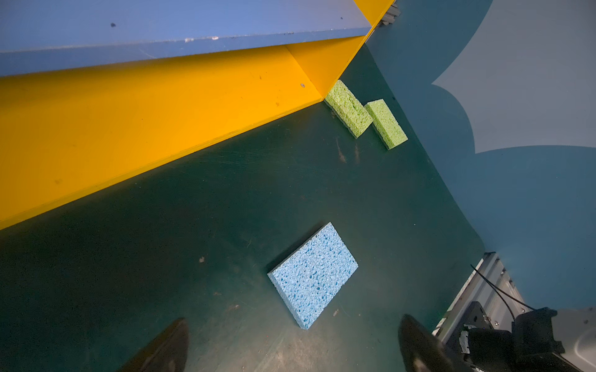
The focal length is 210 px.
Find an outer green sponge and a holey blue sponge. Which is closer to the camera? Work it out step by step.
Outer green sponge: at (388, 128), depth ≈ 47.7 cm
Holey blue sponge: at (313, 273), depth ≈ 27.3 cm
Compare the depths: 27.3 < 47.7
Closer to the camera: holey blue sponge
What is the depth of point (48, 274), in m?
0.176
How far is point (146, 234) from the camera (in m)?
0.217
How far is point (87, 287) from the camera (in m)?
0.184
